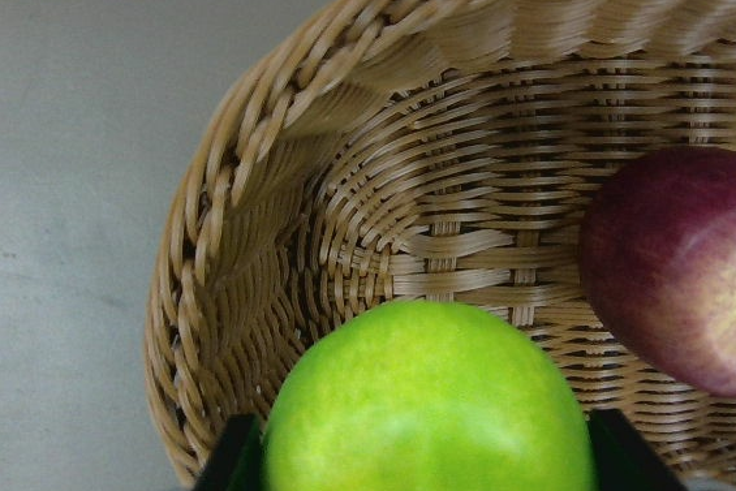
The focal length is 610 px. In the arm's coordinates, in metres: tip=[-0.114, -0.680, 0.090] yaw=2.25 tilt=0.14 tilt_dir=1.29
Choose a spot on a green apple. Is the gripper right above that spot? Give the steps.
Green apple: at (412, 383)
Going straight down, the gripper lands at: (389, 310)
Offset right in the picture ≈ -0.006 m, ignoring height (the point only appears right of the landing spot because of the viewpoint)
Offset up in the picture ≈ 0.028 m, ignoring height (the point only appears below the landing spot because of the viewpoint)
Picture right, in the arm's axes = (cos(yaw), sin(yaw)) = (cos(2.25), sin(2.25)) = (-0.628, 0.778)
Picture up, in the arm's axes = (-sin(yaw), cos(yaw)) = (-0.778, -0.628)
Move = offset right × picture right + offset up × picture up = -0.006 × (-0.628, 0.778) + 0.028 × (-0.778, -0.628) = (-0.018, -0.022) m
New position = tip + move = (-0.114, -0.680) + (-0.018, -0.022) = (-0.132, -0.702) m
Length of the move = √((-0.018)² + (-0.022)²) = 0.028 m
Lined up (within 0.02 m)? 0.028 ≥ 0.02, so no
